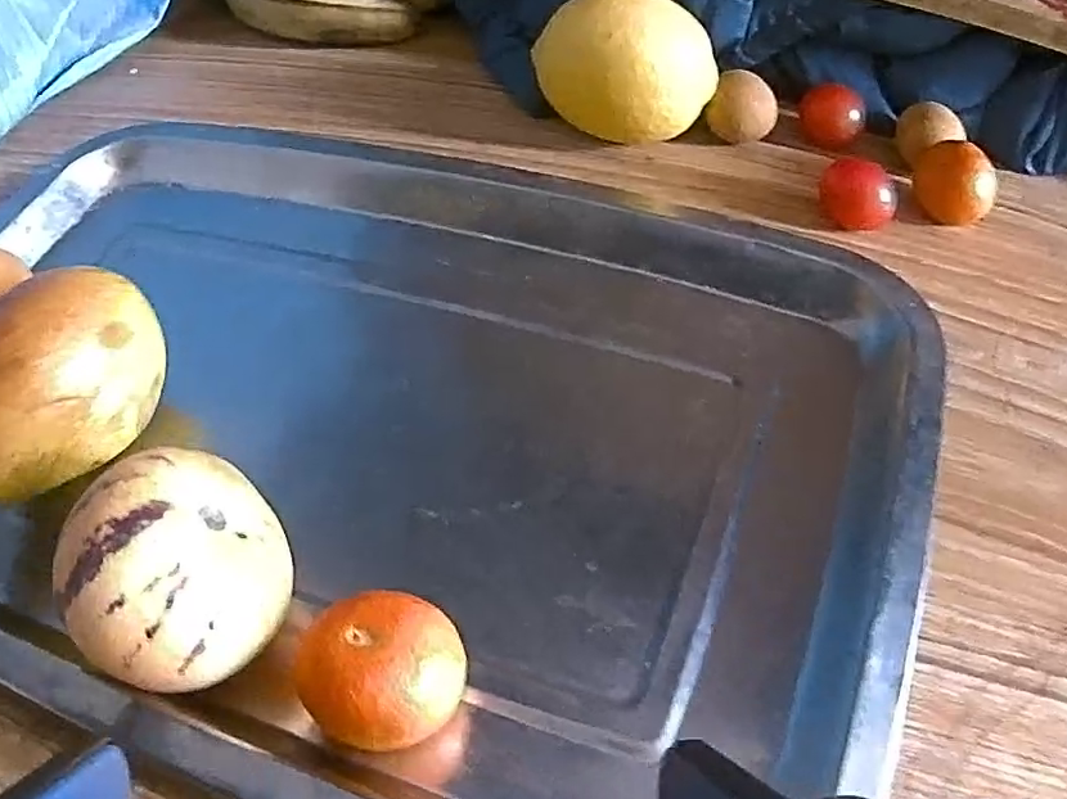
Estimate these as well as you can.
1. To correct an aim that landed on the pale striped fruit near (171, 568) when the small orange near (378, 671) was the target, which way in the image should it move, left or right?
Right
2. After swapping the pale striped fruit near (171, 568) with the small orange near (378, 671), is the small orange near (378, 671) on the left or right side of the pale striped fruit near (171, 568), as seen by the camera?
Left
